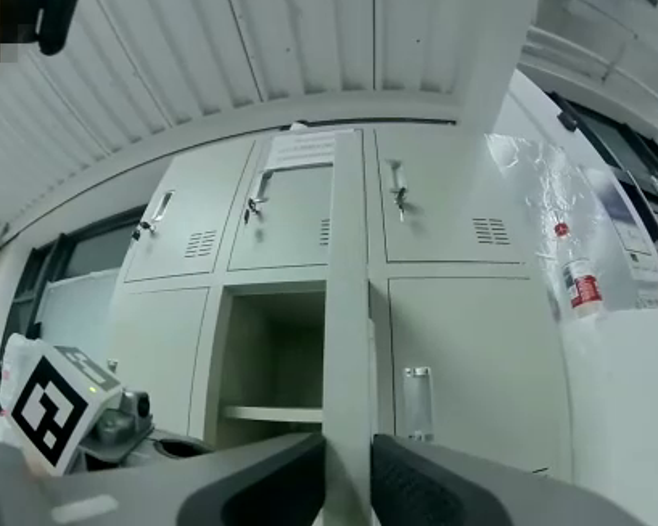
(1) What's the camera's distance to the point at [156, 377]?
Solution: Approx. 35.6 centimeters.
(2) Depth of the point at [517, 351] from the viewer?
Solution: Approx. 29.3 centimeters.
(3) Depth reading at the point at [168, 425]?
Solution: Approx. 30.9 centimeters.
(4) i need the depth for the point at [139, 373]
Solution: Approx. 36.4 centimeters.
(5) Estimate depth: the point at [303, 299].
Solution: Approx. 51.8 centimeters.
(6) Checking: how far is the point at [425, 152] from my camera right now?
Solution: Approx. 55.2 centimeters.
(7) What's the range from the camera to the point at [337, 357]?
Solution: Approx. 10.7 centimeters.
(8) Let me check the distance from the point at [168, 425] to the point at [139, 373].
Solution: Approx. 12.0 centimeters.
